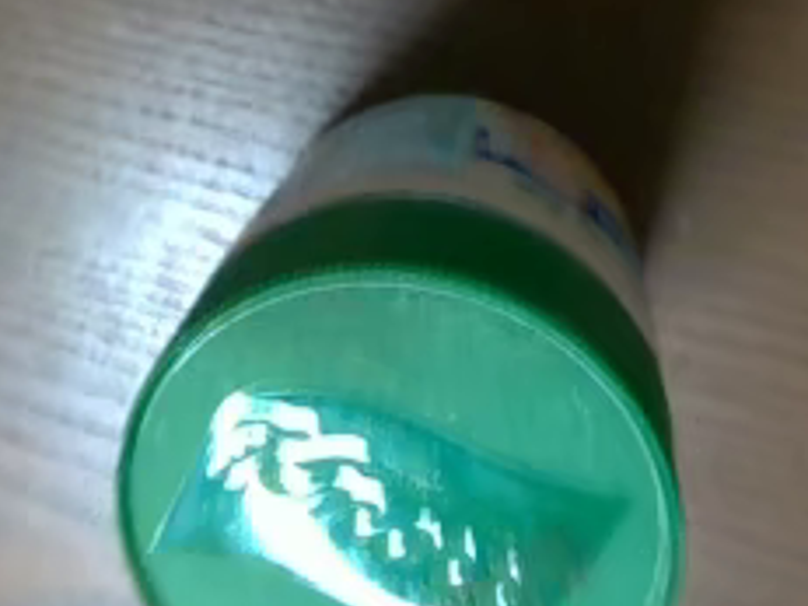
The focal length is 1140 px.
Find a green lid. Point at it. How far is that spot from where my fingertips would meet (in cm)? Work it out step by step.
Where the fingertips would meet: at (351, 559), depth ≈ 9.5 cm
Green lid: at (400, 502), depth ≈ 12.4 cm
Forward = object depth − fingertip depth = 12.4 − 9.5 = 2.9 cm
Right of the fingertips ≈ 0.5 cm
Down from the fingertips ≈ 0.4 cm
Total distance = √(forward² + right² + down²) = √(2.9² + 0.5² + 0.4²) = 3.0 cm
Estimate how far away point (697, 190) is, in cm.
19.8
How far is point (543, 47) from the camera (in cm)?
19.6
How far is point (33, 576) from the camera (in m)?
0.244
